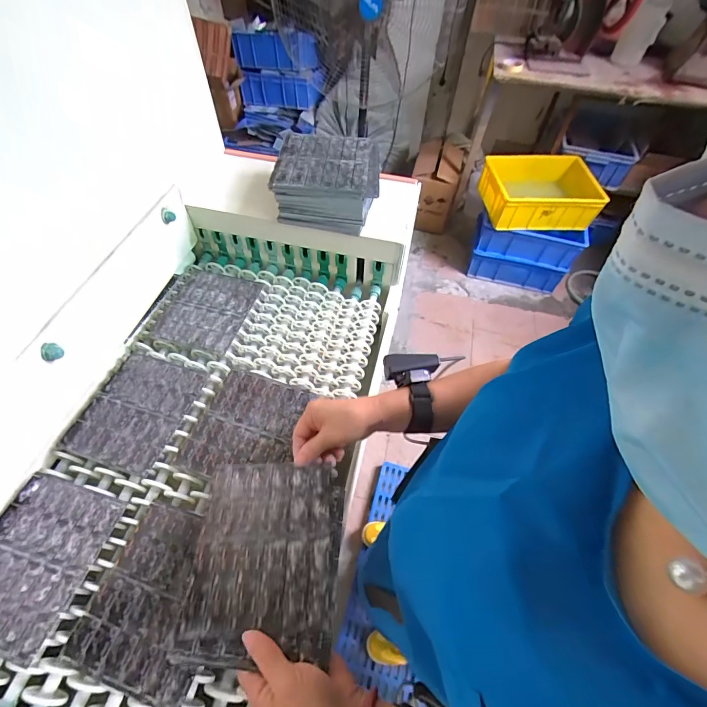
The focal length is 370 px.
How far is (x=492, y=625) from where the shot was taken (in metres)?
0.208

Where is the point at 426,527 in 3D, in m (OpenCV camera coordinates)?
(0.057, 0.136, 0.290)

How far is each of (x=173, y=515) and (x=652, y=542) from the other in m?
0.483

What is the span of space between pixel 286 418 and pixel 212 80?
2626 millimetres

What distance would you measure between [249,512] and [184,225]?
0.549m

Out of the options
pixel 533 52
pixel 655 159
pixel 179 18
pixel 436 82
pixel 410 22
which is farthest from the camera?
pixel 436 82

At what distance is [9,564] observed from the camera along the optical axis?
43.2cm

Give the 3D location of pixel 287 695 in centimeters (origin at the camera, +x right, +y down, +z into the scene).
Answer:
(-5.6, 29.1, 31.5)

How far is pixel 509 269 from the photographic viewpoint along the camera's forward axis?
196.5 centimetres

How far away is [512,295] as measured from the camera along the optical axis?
203.0 centimetres

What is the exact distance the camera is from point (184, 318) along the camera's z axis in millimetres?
650

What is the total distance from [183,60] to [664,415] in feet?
2.730

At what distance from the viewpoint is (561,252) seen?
1.799 m

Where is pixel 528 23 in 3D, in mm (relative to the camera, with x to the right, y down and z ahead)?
(797, -1504, 1692)

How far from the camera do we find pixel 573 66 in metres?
1.492

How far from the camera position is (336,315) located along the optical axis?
2.242 ft

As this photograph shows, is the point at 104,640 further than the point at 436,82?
No

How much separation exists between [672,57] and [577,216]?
2.218 feet

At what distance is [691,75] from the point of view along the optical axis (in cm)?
142.4

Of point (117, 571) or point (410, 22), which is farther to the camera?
point (410, 22)

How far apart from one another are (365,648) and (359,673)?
6.2 centimetres

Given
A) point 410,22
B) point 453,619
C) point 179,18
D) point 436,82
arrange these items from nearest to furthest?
point 453,619, point 179,18, point 410,22, point 436,82

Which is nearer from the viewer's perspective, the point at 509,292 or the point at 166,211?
the point at 166,211
